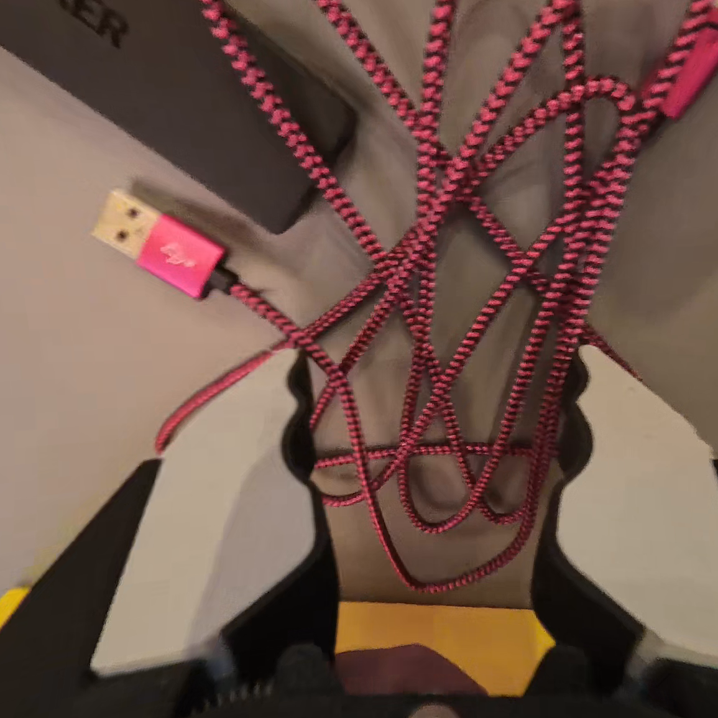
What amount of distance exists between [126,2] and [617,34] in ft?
0.300

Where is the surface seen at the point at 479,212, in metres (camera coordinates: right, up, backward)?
(0.029, 0.033, -0.115)

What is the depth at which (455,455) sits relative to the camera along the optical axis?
162 millimetres

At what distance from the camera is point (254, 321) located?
14.8 cm

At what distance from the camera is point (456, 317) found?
13.5 cm

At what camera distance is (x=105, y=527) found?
8.1 centimetres

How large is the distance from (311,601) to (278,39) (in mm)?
107

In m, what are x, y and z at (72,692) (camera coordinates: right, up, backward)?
(-0.031, -0.038, -0.060)

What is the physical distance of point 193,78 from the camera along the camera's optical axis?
10.5 cm

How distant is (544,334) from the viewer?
12.5cm

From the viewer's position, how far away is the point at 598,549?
0.215 feet

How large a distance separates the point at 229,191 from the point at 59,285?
0.226ft

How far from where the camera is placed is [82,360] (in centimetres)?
16.7

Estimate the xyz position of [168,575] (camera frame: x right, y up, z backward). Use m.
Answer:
(-0.025, -0.030, -0.072)

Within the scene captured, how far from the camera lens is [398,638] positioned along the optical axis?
193 millimetres
